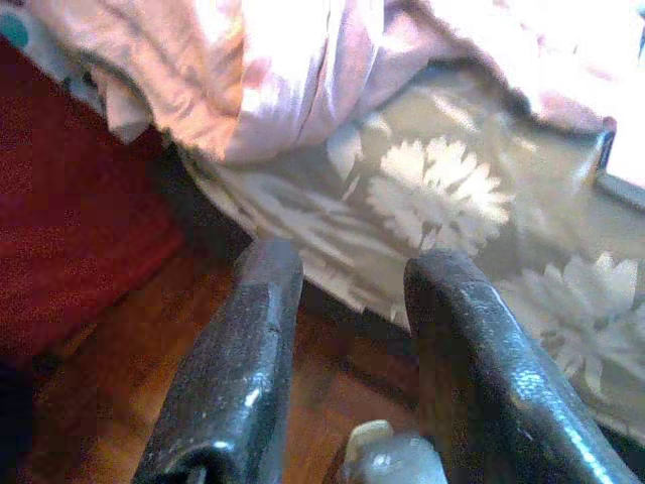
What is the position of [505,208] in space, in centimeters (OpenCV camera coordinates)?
(11.3, -2.1, 25.7)

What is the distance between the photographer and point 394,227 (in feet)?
1.004

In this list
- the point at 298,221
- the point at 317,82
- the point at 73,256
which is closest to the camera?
the point at 317,82

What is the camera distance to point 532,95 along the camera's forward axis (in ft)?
0.795

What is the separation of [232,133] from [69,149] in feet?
0.991

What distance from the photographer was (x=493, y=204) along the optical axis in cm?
26.0

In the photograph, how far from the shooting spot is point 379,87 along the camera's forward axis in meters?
0.257

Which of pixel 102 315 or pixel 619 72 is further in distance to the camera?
pixel 102 315

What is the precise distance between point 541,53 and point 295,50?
0.150 meters

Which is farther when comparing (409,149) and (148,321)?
(148,321)

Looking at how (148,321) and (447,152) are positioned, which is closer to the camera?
(447,152)

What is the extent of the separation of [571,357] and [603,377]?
2.9 cm

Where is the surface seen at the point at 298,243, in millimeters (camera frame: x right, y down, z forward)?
(-24, 2, 379)

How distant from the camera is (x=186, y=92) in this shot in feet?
0.892

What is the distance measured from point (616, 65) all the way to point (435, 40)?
10.9cm

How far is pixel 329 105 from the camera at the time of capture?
9.68 inches

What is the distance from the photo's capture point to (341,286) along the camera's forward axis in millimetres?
410

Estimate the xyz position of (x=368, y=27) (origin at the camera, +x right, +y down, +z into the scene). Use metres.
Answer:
(0.025, -0.122, 0.233)

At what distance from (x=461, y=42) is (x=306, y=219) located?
0.576ft

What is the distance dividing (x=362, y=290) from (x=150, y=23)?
0.902 ft

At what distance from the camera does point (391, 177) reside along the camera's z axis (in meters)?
0.277

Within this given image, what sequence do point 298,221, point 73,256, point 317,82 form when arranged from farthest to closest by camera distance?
point 73,256
point 298,221
point 317,82

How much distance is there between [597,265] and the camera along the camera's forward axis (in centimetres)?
24.8
